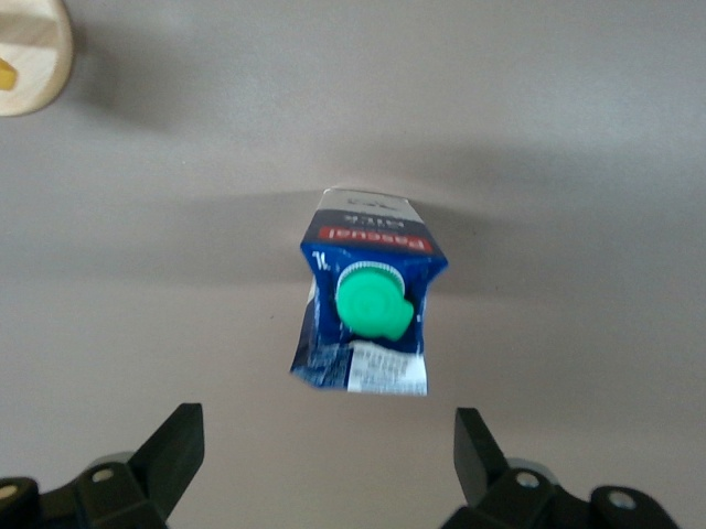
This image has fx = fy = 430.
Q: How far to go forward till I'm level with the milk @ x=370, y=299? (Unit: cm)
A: 3.3 centimetres
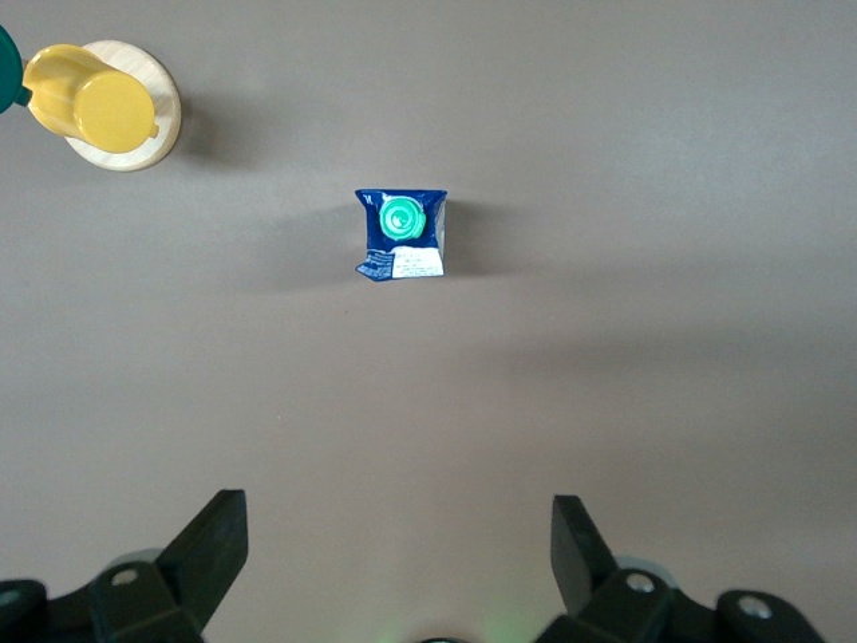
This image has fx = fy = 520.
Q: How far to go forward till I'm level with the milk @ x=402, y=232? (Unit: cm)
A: 23.4 centimetres
